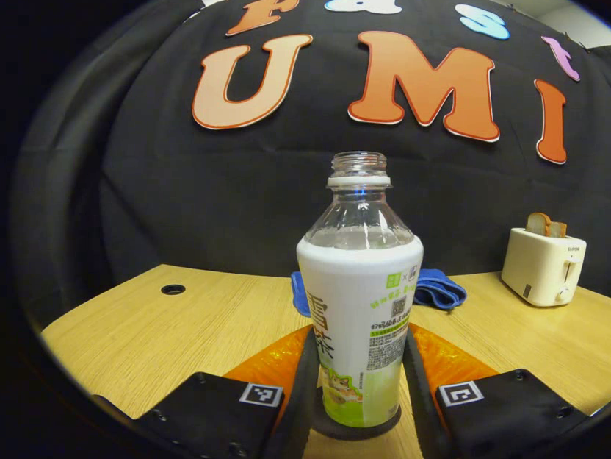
Q1. distance camera pixel 473,200
A: 16.7 inches
B: 36.5 inches
A1. A

Q2. In the actual world, the wooden table at 182,324 is how far from the cream toaster at 544,266?
A: 17.0 inches
B: 11.3 inches
C: 7.5 inches
D: 25.6 inches
A2. D

Q3. Need depth of the wooden table at 182,324 from the camera.
A: 21.4 inches
B: 6.8 inches
C: 3.8 inches
D: 12.1 inches
A3. D

Q4. How far is it from pixel 334,109 over to pixel 411,226?
A: 12.7 inches
B: 8.5 inches
A4. A

Q5. What is the distance between pixel 473,200 and the blue cloth at 439,290, measured point to point?
A: 5.5 inches
B: 10.4 inches
C: 36.9 inches
D: 19.6 inches
A5. B

